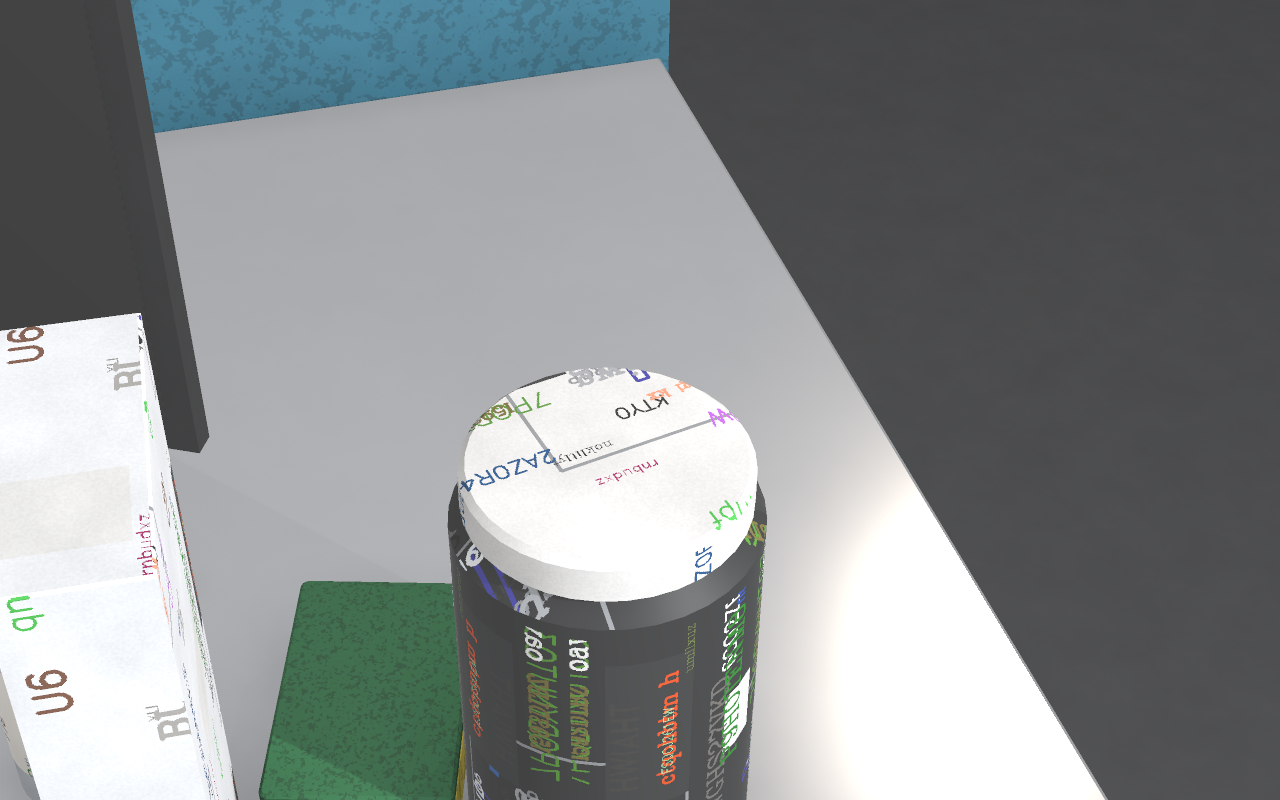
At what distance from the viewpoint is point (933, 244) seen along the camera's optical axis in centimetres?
241.0

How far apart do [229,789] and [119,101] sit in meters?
0.205

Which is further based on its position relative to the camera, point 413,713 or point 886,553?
point 886,553

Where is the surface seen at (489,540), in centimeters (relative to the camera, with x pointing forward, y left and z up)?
(49.9, 3.9, -3.6)

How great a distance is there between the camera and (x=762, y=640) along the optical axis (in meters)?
0.673

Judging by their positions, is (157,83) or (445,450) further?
(157,83)

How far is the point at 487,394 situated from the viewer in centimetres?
77.2

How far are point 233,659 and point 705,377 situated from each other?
227 mm

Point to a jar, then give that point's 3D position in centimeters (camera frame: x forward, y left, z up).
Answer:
(607, 591), at (49.2, 0.8, -4.9)

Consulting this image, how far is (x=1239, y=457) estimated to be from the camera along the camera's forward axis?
2.113 metres

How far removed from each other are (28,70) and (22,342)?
84 millimetres

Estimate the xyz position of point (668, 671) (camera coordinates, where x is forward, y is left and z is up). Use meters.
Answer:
(0.511, -0.008, -0.072)

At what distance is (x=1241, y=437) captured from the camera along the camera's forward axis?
2138 mm

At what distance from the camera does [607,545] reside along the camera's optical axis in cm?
49.1

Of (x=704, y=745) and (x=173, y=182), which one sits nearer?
(x=704, y=745)

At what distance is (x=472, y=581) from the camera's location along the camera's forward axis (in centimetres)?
51.0

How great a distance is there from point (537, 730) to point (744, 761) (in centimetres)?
7.7

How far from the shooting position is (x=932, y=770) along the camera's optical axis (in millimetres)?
630
